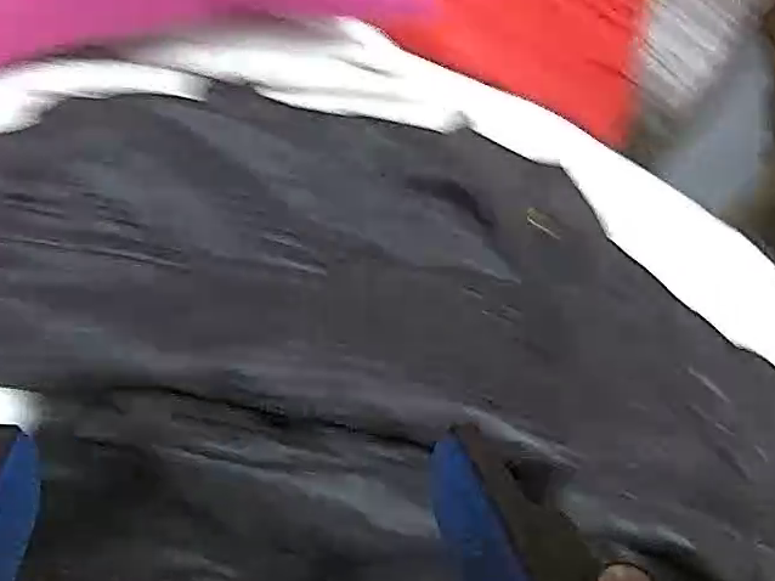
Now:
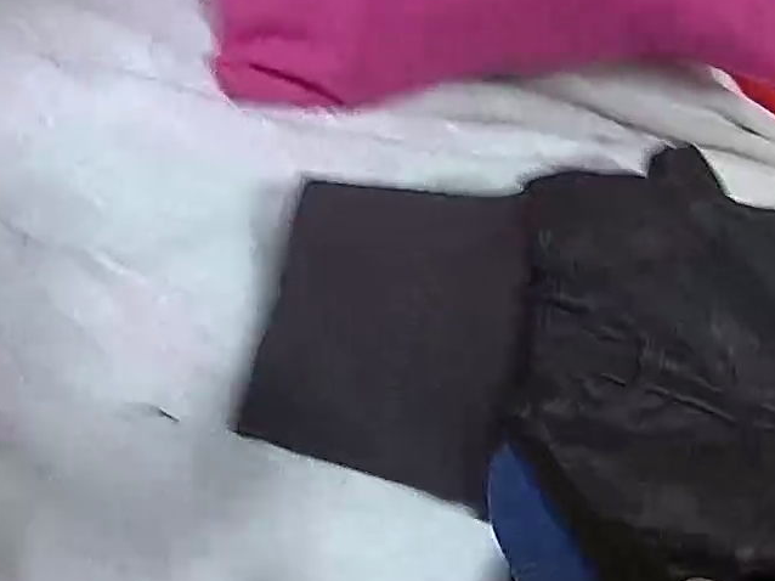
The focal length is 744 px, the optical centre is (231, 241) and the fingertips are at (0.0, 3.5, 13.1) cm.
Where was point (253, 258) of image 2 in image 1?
out of view
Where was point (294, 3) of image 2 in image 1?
out of view
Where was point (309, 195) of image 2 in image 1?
out of view
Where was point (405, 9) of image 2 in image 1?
out of view
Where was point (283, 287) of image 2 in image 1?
out of view
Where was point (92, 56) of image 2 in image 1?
out of view
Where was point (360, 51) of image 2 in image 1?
out of view
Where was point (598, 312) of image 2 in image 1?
[51, 197]
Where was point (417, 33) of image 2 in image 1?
out of view
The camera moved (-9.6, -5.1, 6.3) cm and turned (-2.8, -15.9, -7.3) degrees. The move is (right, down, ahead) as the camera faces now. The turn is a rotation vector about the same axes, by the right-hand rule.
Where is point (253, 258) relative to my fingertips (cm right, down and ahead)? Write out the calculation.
Match in image 1: out of view, so can't triangulate
Depth by eye ≈ 26.4 cm
Right of the camera = (x − centre x) × depth / focal length = (253 − 231) × 26.4 / 744 = 0.8 cm
Down from the camera = (y − centre y) × depth / focal length = (258 − 241) × 26.4 / 744 = 0.6 cm
From the fingertips = (right, down, depth) − fingertips = (0.8, 0.6, 26.4) − (0.0, 3.5, 13.1) = (0.8, -2.9, 13.3) cm
Would the fingertips close on that exact spot? no
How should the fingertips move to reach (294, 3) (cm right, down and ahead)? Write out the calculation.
Match in image 1: out of view, so can't triangulate
Depth by eye ≈ 33.9 cm
Right of the camera ≈ 3.0 cm
Down from the camera ≈ -11.3 cm
From the fingertips = (right, down, depth) − fingertips = (3.0, -11.3, 33.9) − (0.0, 3.5, 13.1) = (3.0, -14.8, 20.8) cm
Would the fingertips close on that exact spot? no
